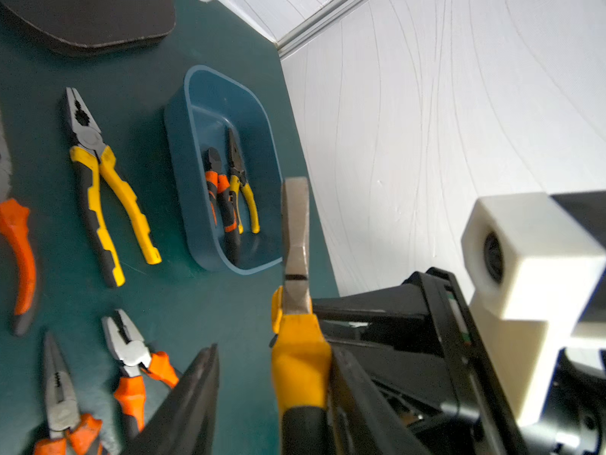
Tell me the distance from the camera to the blue storage box at (x=191, y=198).
28.2 cm
Does the point at (x=102, y=24) or the point at (x=22, y=289) sit farther from the camera?
the point at (x=102, y=24)
What distance separates the point at (x=60, y=368) from the camera?
17.5 cm
Where along the depth axis is the point at (x=264, y=229), counting from the camera?
41.4 cm
Measure the straight-line distance from the blue storage box at (x=191, y=198) to the point at (x=162, y=319).
12.8 cm
